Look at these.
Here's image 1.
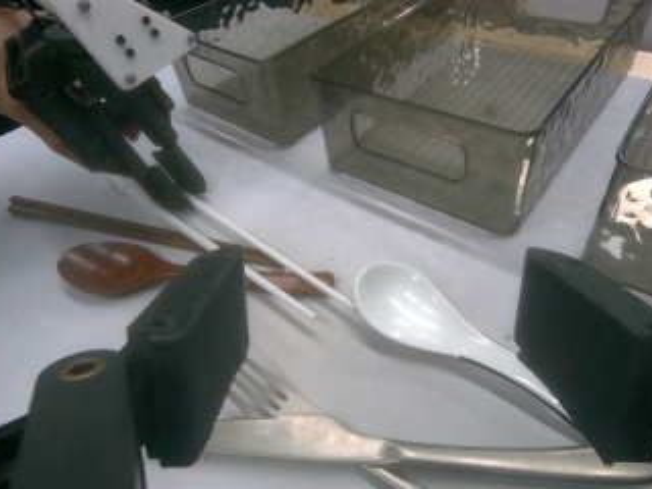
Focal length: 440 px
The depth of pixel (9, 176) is 41.2 cm.
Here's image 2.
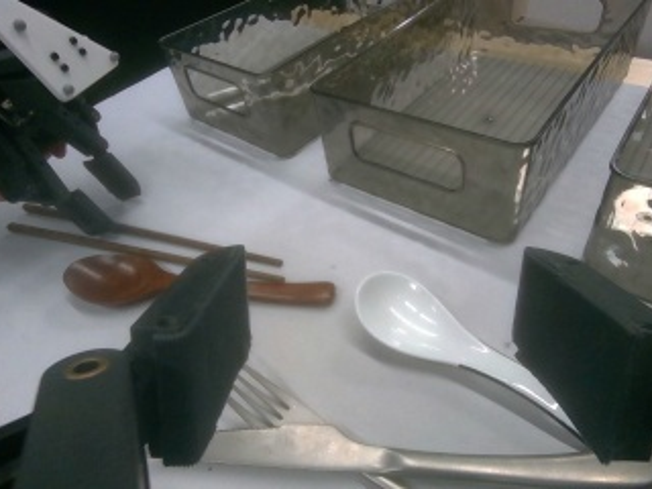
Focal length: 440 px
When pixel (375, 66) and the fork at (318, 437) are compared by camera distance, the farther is pixel (375, 66).
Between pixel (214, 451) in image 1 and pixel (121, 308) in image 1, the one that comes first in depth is pixel (214, 451) in image 1.
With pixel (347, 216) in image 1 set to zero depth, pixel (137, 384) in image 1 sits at -24.1 cm.
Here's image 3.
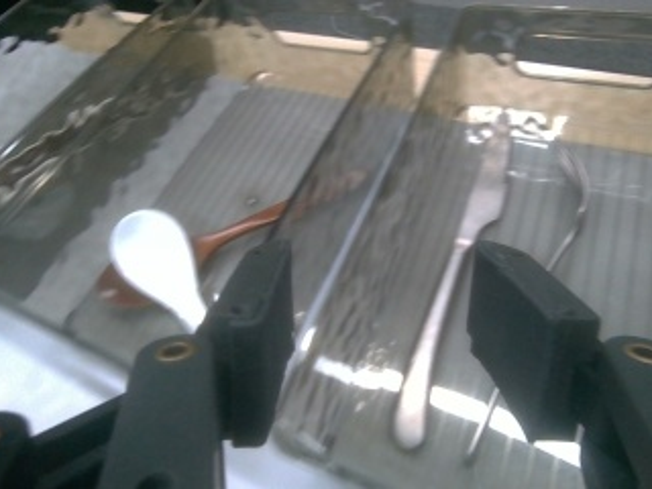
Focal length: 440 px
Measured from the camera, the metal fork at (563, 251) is 24.2 cm away.
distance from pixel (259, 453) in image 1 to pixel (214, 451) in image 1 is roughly 2.1 cm
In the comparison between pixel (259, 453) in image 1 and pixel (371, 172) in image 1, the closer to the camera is pixel (259, 453) in image 1.
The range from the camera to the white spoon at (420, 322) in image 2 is 23.4 cm.
